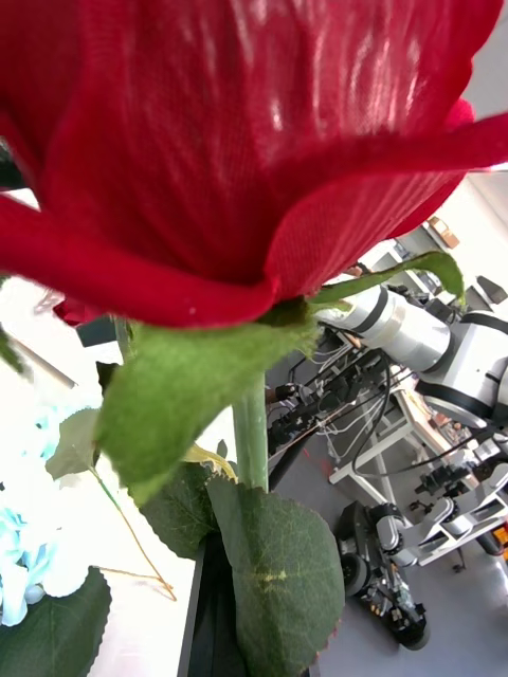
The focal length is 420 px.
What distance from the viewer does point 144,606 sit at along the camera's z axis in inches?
18.11

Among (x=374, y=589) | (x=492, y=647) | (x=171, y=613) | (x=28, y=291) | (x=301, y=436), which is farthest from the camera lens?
(x=492, y=647)

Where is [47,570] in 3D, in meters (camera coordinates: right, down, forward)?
(-0.149, 0.170, 0.299)

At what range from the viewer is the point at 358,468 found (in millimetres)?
2941

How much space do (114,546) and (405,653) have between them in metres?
2.298

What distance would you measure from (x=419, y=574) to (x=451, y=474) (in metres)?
1.174

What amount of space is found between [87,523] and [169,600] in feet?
0.445

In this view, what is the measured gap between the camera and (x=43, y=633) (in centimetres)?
29.3

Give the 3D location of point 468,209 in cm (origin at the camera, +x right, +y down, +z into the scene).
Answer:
(196.9, -117.2, 374.6)

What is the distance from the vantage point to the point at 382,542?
223.6cm

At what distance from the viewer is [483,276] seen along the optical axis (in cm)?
394.0

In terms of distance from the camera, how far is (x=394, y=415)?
3461mm

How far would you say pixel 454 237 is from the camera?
3.841 metres

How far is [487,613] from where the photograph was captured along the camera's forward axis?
3.169 metres

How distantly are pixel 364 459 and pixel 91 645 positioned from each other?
2.640 metres

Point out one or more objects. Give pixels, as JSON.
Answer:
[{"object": "red flower", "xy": [243, 136]}]

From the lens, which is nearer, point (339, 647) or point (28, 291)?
point (28, 291)

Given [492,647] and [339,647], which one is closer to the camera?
[339,647]
